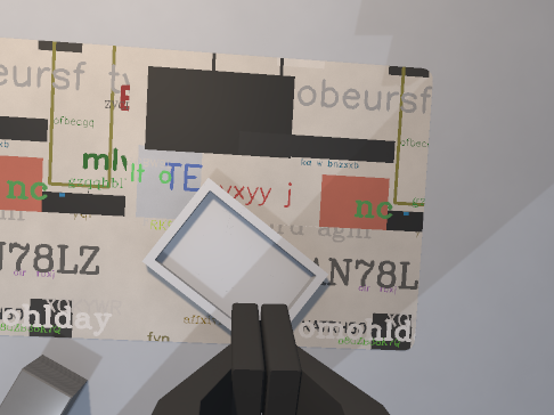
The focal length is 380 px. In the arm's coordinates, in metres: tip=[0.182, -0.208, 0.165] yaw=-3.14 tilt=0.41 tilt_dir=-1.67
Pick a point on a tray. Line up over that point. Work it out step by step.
Tray: at (231, 258)
Going straight down, the gripper lands at: (230, 275)
Offset right in the picture ≈ 0.001 m
Offset up in the picture ≈ 0.015 m
Picture right, in the arm's axes = (cos(yaw), sin(yaw)) = (cos(-3.14), sin(-3.14)) = (-1.000, -0.002)
Picture up, in the arm's axes = (-sin(yaw), cos(yaw)) = (0.002, -1.000)
Move = offset right · picture right + offset up · picture up = 0.001 · (-1.000, -0.002) + 0.015 · (0.002, -1.000) = (-0.001, -0.015) m
Goal = tip + move = (0.182, -0.208) + (-0.001, -0.015) = (0.181, -0.223) m
Length of the move = √((-0.001)² + (-0.015)²) = 0.015 m
Lined up before moving (within 0.02 m)? 0.015 < 0.02, so yes
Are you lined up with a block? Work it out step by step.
Block: at (31, 413)
Going straight down, the gripper lands at: (230, 275)
Offset right in the picture ≈ -0.152 m
Offset up in the picture ≈ -0.107 m
Picture right, in the arm's axes = (cos(yaw), sin(yaw)) = (cos(-3.14), sin(-3.14)) = (-1.000, -0.002)
Picture up, in the arm's axes = (-sin(yaw), cos(yaw)) = (0.002, -1.000)
Move = offset right · picture right + offset up · picture up = -0.152 · (-1.000, -0.002) + (-0.107) · (0.002, -1.000) = (0.152, 0.107) m
Goal = tip + move = (0.182, -0.208) + (0.152, 0.107) = (0.334, -0.101) m
Length of the move = √(0.152² + 0.107²) = 0.186 m
Lined up (within 0.02 m)? 0.186 ≥ 0.02, so no
